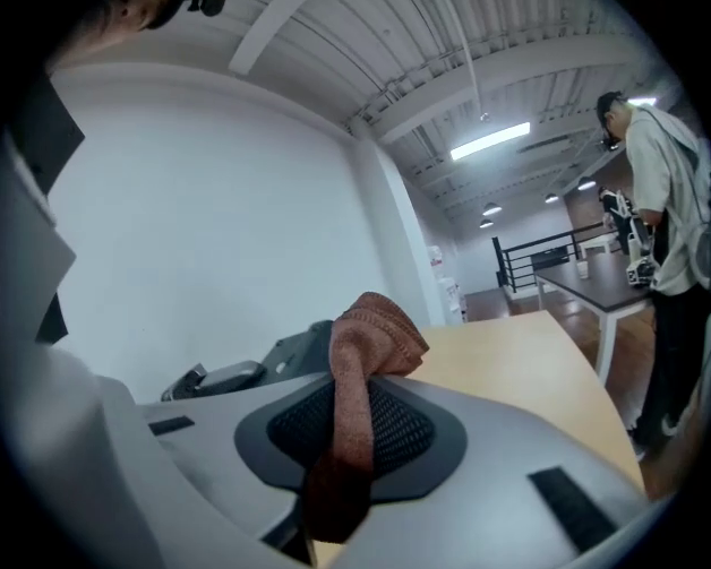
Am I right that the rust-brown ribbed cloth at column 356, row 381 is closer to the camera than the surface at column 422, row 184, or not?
yes
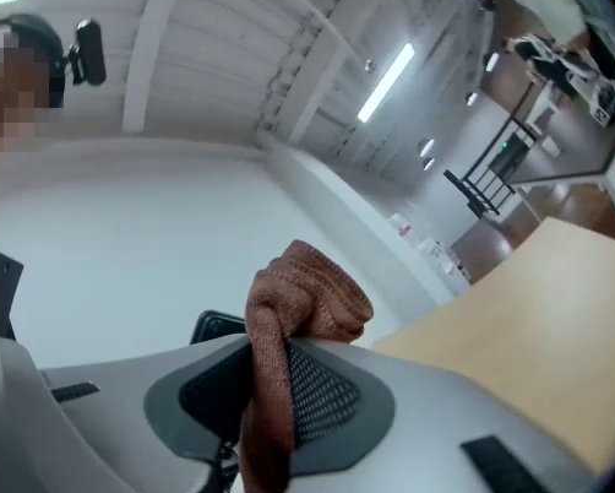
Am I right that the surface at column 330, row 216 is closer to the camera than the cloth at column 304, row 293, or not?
no
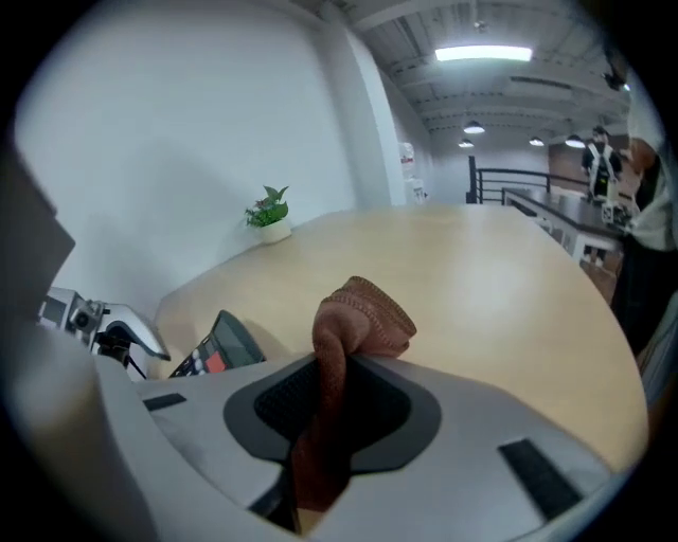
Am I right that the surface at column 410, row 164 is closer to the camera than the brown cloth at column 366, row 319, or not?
no
